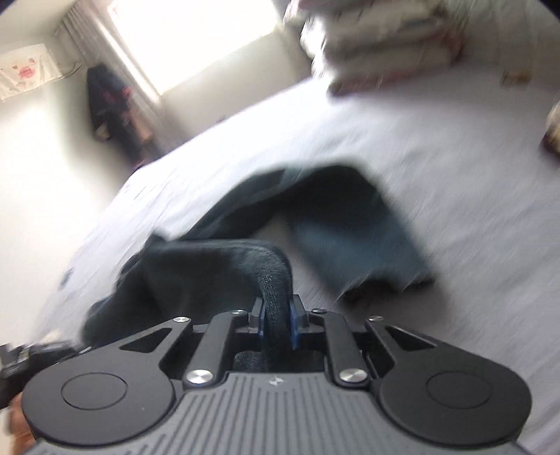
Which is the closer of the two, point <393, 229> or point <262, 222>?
point <393, 229>
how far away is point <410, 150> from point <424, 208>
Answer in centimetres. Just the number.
15.9
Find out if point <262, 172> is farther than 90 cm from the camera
Nope.
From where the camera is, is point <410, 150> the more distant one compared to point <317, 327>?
Yep.
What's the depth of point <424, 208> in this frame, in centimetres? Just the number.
29.0
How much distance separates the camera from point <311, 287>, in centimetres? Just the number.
29.3
